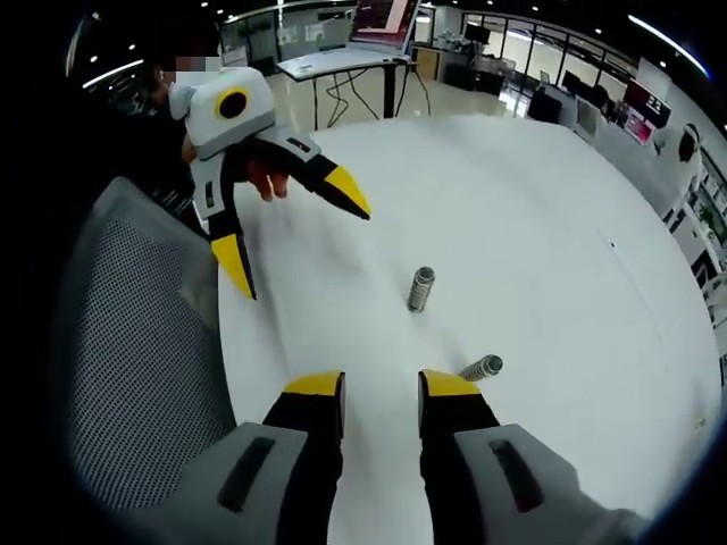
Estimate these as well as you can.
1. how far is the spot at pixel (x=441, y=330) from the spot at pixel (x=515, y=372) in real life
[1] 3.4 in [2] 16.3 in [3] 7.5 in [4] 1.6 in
[1]
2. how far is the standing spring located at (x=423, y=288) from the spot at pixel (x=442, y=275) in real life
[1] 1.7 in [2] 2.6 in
[2]
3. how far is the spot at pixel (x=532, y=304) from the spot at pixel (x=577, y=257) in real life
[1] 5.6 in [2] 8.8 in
[1]
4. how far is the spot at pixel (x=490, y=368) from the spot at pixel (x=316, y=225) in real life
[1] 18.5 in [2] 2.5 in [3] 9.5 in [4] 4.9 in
[3]
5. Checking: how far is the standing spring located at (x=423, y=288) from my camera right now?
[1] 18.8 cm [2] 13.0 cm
[1]
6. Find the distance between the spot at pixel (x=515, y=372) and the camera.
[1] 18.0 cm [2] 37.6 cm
[1]
